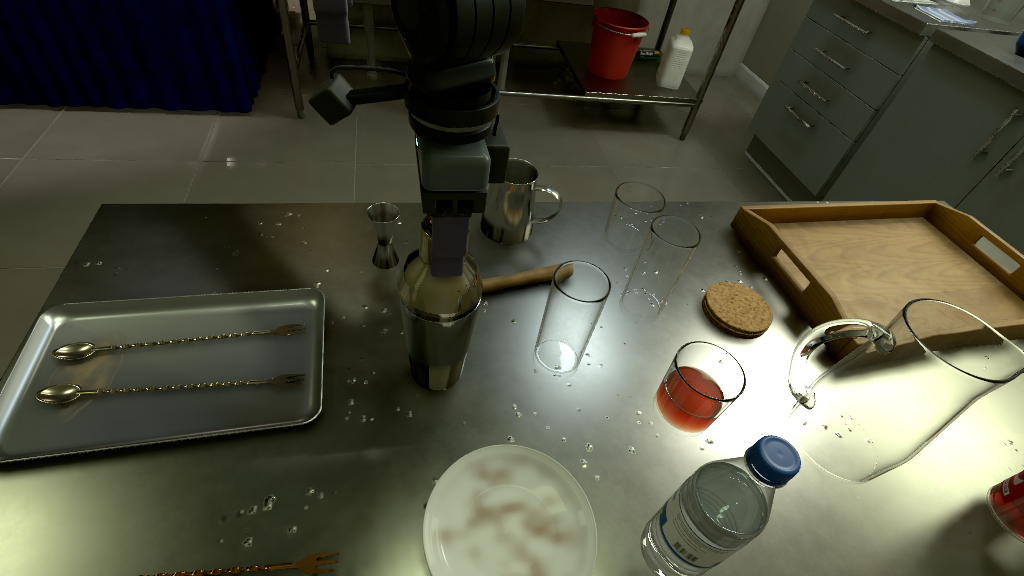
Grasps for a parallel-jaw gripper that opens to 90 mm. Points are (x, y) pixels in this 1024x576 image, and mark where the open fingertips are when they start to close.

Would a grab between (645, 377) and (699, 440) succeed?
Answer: No

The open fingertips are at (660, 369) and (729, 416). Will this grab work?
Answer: Yes

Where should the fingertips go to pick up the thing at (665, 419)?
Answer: [[657, 371], [718, 424]]

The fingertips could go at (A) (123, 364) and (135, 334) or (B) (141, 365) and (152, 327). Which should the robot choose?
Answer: B

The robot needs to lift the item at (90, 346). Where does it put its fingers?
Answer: [[146, 360], [159, 330]]

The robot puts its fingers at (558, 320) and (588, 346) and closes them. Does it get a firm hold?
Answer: No

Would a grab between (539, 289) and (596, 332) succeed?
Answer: Yes

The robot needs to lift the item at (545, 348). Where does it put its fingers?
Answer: [[536, 300], [609, 323]]

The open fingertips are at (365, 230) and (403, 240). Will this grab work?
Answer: Yes

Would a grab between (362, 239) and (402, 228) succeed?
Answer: Yes

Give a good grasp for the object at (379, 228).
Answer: [[355, 238], [411, 233]]

